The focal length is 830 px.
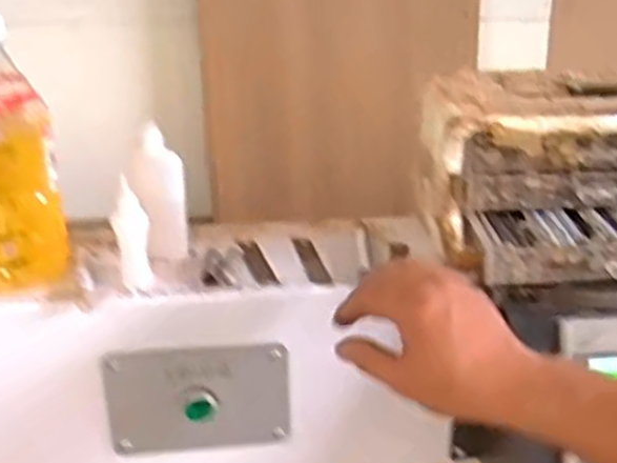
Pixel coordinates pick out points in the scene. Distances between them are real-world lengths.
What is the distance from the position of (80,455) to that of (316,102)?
1.160 metres

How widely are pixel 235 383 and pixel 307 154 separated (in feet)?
3.711

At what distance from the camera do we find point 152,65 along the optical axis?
1.838 m

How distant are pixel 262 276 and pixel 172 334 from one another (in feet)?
0.285

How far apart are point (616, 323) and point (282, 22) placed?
122.3cm

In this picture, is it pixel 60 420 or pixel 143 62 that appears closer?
pixel 60 420

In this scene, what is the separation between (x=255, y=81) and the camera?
177.1 cm

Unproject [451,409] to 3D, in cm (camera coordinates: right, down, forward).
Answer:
(9.2, 11.4, 52.0)

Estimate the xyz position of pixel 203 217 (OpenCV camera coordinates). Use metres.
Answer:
(-0.232, -0.031, 1.915)

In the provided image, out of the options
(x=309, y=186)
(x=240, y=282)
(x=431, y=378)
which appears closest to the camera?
(x=431, y=378)

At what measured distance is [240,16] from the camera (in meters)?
1.726

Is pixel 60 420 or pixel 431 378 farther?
pixel 60 420

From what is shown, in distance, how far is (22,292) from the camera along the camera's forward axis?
682 mm

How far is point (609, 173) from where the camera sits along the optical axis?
2.276ft

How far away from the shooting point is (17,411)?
28.50 inches

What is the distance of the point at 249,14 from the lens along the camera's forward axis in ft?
5.654

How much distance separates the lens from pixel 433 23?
178.2cm

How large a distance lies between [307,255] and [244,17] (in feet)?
3.572

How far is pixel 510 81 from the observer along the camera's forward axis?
0.759m

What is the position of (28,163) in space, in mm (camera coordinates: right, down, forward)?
(-211, -51, 662)

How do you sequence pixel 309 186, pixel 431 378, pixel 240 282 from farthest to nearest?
pixel 309 186, pixel 240 282, pixel 431 378

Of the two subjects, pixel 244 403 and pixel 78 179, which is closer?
pixel 244 403

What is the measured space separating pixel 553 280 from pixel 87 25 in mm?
1427
